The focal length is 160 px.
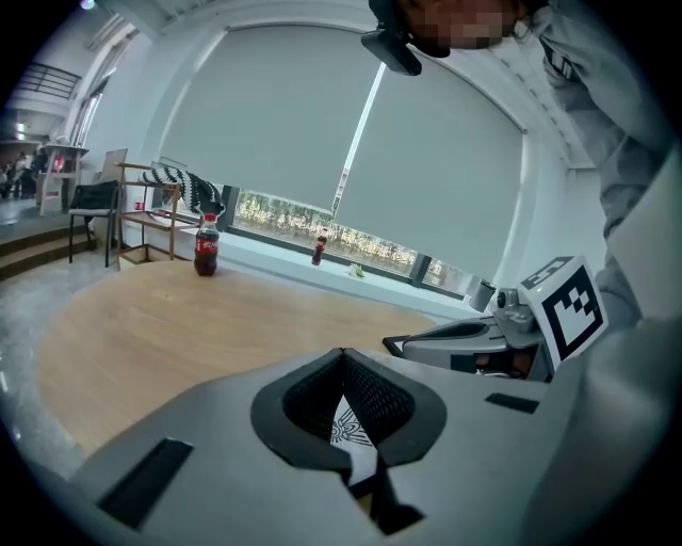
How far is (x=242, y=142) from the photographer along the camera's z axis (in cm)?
90.6

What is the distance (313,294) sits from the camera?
47.0 centimetres

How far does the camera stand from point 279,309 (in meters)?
0.343

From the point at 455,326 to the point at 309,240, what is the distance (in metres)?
1.262

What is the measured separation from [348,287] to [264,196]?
99.9 centimetres

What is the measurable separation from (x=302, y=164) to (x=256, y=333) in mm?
1154

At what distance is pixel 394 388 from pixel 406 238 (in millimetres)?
1273

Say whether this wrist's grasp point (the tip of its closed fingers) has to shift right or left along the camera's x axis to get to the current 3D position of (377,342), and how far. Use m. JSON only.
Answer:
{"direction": "right", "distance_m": 0.073}

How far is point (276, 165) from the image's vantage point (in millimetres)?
989

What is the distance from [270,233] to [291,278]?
1.794 ft

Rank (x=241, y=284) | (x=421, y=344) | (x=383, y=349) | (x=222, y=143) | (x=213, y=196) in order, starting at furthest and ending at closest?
(x=222, y=143)
(x=213, y=196)
(x=241, y=284)
(x=383, y=349)
(x=421, y=344)

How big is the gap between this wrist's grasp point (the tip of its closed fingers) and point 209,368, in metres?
0.197

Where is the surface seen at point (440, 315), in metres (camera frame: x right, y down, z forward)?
(0.810, 0.354, 1.167)

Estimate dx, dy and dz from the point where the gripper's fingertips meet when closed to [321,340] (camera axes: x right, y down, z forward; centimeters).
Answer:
(-4.5, 7.8, 18.1)

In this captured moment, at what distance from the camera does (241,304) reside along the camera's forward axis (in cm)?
30.9

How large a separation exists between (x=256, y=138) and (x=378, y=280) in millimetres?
1425

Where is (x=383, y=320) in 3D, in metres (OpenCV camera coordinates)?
(0.122, 0.141, 0.446)

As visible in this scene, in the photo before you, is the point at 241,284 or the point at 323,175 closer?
the point at 241,284

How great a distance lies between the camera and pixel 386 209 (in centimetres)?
113.0

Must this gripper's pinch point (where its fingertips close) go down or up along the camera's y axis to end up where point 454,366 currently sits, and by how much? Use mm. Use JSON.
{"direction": "down", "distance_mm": 31}

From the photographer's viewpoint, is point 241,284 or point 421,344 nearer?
point 421,344

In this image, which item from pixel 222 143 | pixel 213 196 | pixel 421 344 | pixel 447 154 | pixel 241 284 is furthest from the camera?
pixel 447 154

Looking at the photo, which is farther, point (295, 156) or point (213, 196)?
point (295, 156)

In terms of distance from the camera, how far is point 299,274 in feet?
3.226

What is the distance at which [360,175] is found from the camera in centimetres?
105.4

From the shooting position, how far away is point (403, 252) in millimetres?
1386

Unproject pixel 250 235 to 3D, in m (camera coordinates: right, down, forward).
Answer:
(-0.723, -0.295, 1.182)
